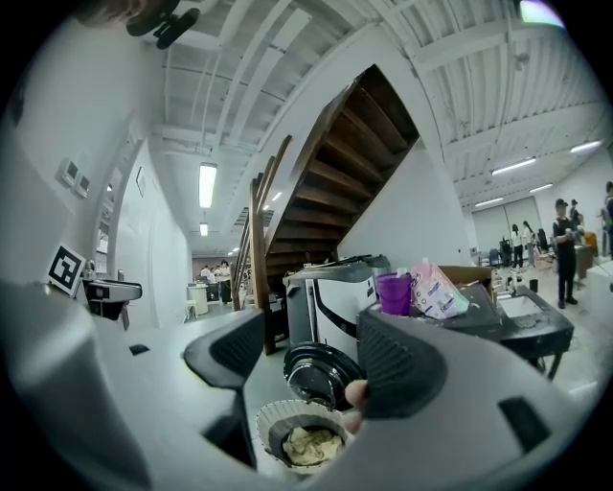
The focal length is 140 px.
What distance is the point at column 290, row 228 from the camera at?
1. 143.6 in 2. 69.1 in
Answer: 2. 69.1 in
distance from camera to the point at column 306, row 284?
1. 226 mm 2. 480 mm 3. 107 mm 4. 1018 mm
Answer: 4. 1018 mm
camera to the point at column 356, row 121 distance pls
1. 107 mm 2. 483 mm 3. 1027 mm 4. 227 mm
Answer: 3. 1027 mm
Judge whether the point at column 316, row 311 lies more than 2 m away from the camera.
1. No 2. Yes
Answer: 1. No
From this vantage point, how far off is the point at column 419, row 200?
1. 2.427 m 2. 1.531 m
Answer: 2. 1.531 m
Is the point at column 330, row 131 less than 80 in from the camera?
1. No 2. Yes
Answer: 2. Yes
